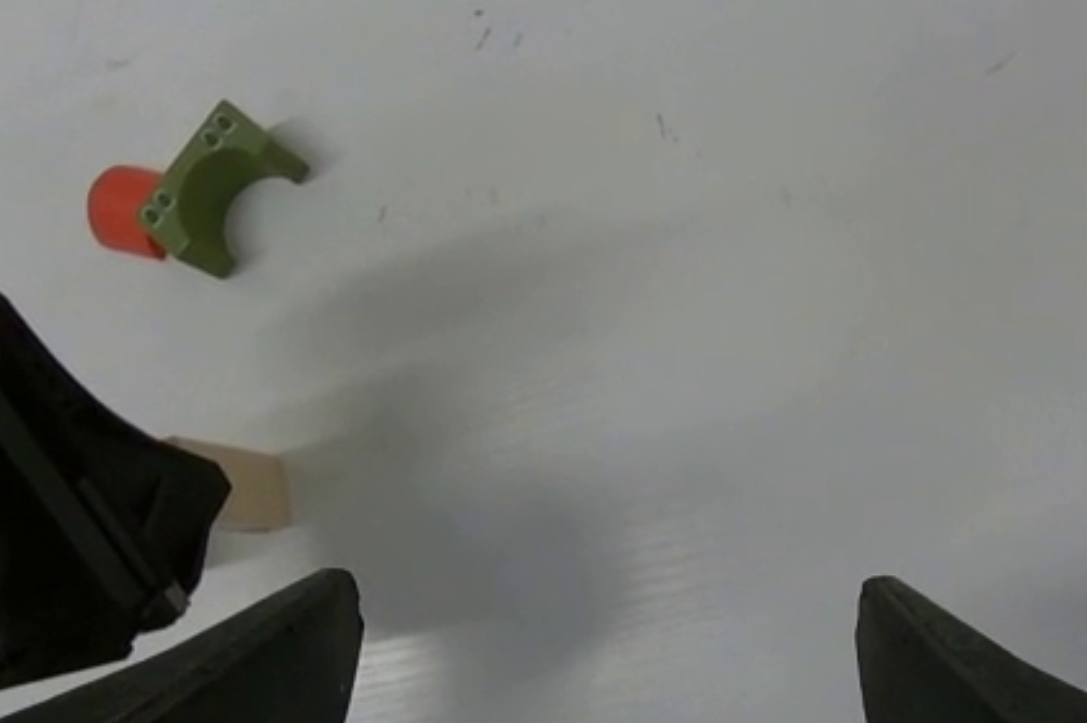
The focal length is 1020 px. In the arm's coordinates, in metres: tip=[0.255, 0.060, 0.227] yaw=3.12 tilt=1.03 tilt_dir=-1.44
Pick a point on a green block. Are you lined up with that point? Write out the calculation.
Green block: at (233, 151)
Where the gripper would land if lowered straight down: (778, 604)
Gap right in the image ≈ -0.203 m
Gap up in the image ≈ 0.174 m
Image right, in the arm's axes = (cos(yaw), sin(yaw)) = (cos(3.12), sin(3.12)) = (-1.000, 0.022)
Image up, in the arm's axes = (-sin(yaw), cos(yaw)) = (-0.022, -1.000)
Move = gap right × image right + gap up × image up = -0.203 × (-1.000, 0.022) + 0.174 × (-0.022, -1.000) = (0.199, -0.178) m
New position = tip + move = (0.255, 0.060) + (0.199, -0.178) = (0.454, -0.118) m
Length of the move = √(0.199² + (-0.178)²) = 0.267 m
Lined up (within 0.02 m)? 0.267 ≥ 0.02, so no
